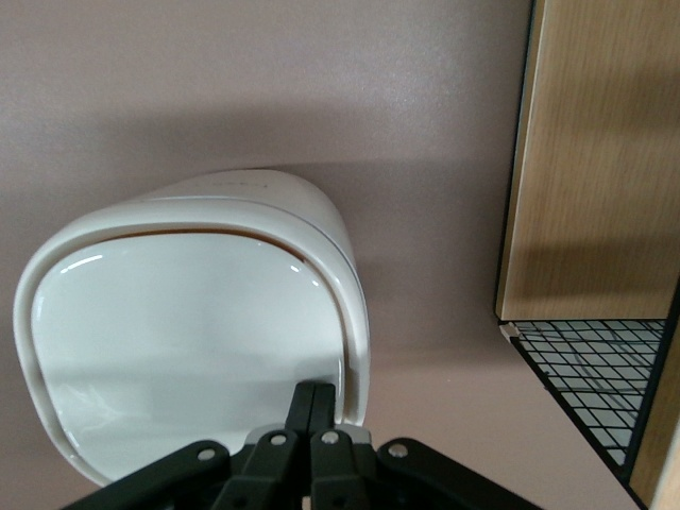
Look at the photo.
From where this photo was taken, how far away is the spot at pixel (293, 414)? 12.6 cm.
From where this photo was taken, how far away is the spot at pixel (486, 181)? 27.2 cm.
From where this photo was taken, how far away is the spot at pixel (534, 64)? 23.6 cm.
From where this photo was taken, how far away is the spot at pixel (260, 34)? 24.2 cm.
